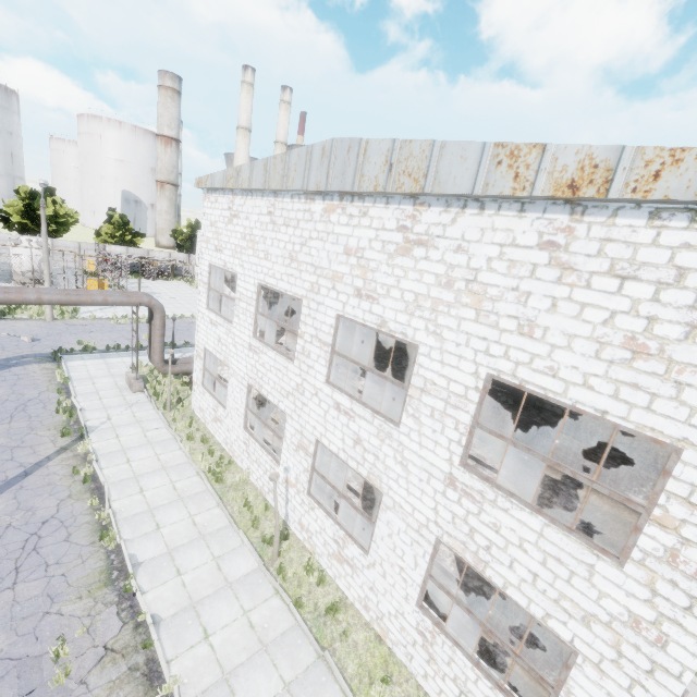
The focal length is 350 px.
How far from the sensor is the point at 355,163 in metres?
8.41

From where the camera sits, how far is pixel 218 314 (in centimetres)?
1551

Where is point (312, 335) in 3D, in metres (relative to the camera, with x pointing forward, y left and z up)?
(10.61, 1.11, 0.38)

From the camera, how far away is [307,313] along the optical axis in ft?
35.1

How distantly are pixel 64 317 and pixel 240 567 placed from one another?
28522mm

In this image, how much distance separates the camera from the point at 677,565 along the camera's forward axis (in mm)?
4891

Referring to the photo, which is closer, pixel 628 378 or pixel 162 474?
pixel 628 378

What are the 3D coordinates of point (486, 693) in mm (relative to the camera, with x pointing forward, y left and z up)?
(7180, -2838, -7101)

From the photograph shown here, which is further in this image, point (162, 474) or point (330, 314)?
point (162, 474)

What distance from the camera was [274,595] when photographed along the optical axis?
9.89m

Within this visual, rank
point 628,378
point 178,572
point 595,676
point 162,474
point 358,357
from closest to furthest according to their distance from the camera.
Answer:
point 628,378, point 595,676, point 178,572, point 162,474, point 358,357

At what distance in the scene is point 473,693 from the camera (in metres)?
7.40

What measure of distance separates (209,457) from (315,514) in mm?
6379

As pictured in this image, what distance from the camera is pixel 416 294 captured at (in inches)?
305

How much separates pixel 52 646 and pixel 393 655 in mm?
8010

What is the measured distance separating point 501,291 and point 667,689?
6.42 m

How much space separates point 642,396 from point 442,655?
7193 millimetres

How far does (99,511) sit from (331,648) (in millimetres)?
8211

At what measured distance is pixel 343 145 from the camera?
8.66 metres

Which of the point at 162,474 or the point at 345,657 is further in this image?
the point at 162,474

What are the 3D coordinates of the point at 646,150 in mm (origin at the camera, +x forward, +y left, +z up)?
(4609, -3940, 2614)

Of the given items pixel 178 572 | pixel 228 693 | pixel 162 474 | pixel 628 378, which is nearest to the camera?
pixel 628 378

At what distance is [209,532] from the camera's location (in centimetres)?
1152
